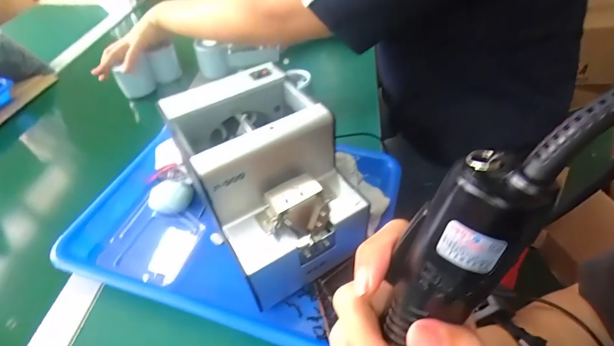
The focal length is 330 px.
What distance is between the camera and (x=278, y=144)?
0.885 ft

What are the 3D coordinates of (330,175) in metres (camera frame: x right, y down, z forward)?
(0.023, 0.002, 0.319)

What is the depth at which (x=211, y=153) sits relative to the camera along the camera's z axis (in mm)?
253

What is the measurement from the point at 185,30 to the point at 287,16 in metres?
0.20

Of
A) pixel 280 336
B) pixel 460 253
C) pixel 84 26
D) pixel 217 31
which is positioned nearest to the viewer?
pixel 460 253

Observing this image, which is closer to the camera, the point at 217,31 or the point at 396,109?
the point at 217,31

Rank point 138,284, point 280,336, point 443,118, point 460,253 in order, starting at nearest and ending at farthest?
1. point 460,253
2. point 280,336
3. point 138,284
4. point 443,118

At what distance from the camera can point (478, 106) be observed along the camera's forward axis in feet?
1.88

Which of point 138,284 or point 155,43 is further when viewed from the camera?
point 155,43

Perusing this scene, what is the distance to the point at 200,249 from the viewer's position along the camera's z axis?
14.23 inches

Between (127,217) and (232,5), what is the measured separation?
316mm

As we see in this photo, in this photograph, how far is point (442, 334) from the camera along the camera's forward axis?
0.14 meters

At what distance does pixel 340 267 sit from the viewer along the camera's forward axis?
1.101ft

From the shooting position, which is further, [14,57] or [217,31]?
[14,57]

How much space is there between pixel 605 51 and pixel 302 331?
1802 millimetres

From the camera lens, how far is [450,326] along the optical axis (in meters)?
0.14

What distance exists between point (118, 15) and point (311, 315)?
0.99m

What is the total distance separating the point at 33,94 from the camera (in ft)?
2.10

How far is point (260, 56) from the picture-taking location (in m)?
0.60

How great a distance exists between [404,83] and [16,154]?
0.77 meters

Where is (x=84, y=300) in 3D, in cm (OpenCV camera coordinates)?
(-22.4, 12.8, 33.3)

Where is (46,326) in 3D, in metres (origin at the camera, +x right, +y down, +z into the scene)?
(-0.249, 0.147, 0.317)

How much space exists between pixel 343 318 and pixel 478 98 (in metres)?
0.52
